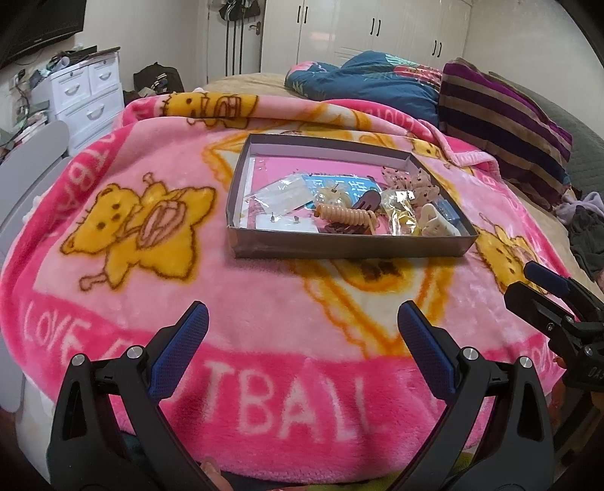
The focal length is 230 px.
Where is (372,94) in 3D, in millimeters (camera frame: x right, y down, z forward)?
(208, -431, 565)

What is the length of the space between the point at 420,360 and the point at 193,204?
0.924 feet

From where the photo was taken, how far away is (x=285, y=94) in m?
0.824

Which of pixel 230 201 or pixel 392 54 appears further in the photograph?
pixel 392 54

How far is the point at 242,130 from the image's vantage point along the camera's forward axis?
0.439 metres

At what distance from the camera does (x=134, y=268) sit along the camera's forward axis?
0.189 m

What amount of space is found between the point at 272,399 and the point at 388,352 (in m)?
0.100

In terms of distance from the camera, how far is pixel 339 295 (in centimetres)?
20.6

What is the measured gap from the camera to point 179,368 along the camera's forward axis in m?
0.075

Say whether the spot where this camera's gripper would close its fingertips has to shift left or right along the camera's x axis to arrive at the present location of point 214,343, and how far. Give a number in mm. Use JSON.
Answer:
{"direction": "left", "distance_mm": 65}

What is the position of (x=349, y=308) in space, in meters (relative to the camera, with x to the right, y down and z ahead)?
(0.042, 0.060, 0.197)

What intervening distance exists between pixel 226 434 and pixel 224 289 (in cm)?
12.1

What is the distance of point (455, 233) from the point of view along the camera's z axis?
0.814 ft

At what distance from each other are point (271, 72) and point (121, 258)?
105.70 inches

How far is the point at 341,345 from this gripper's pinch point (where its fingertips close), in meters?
0.071

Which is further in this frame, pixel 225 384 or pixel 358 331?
pixel 358 331

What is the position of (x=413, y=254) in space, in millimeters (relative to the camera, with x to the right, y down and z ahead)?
(127, 16, 243)

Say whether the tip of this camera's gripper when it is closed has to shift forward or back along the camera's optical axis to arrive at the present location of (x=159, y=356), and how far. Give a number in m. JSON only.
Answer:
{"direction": "back", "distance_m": 0.066}

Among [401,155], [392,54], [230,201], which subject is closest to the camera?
[230,201]

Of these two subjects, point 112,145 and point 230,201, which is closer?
point 230,201

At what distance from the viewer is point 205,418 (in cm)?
10.1

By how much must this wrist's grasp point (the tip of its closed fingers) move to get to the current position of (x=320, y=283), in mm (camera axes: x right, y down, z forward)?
(18, 4, 83)

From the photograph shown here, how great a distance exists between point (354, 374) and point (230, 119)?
519 millimetres

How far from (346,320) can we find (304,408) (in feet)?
0.283

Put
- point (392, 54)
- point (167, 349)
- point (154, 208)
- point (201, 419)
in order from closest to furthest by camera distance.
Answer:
point (167, 349) < point (201, 419) < point (154, 208) < point (392, 54)

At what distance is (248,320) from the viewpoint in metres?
0.175

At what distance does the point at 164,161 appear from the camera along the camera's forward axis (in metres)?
0.324
